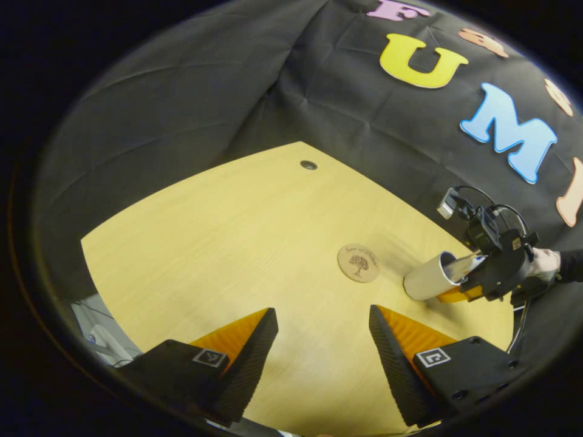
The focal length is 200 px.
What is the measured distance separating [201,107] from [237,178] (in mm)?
485

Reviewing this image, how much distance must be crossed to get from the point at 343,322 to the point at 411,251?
0.31 metres

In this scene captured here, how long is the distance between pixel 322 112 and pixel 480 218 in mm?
812

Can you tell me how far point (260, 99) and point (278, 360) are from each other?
115.6 cm

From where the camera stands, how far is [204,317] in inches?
9.36

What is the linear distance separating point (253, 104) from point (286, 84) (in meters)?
0.21

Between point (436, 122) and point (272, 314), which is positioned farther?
point (436, 122)

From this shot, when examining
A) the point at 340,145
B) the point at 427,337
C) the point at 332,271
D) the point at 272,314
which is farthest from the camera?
the point at 340,145

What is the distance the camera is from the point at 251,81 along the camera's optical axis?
0.70 metres

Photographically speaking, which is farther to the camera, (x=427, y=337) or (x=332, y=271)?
(x=332, y=271)

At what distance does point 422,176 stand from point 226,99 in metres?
0.94

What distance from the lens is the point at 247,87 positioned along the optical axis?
0.71 metres

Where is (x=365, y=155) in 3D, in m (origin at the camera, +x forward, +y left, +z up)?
(0.742, -0.307, 0.308)

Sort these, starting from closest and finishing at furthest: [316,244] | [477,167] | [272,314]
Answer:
[272,314] < [316,244] < [477,167]

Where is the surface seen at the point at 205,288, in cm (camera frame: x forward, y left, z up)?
(27.4, 14.4, -12.5)

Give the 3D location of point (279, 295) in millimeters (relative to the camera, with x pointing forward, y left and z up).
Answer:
(298, 25, -144)

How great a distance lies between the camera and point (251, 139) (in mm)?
1041

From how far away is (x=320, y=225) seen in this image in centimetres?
44.7

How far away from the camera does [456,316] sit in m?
0.29

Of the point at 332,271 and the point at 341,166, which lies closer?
the point at 332,271

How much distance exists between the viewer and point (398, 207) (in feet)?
1.98

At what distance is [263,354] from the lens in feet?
0.33

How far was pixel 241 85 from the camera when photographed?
2.230ft
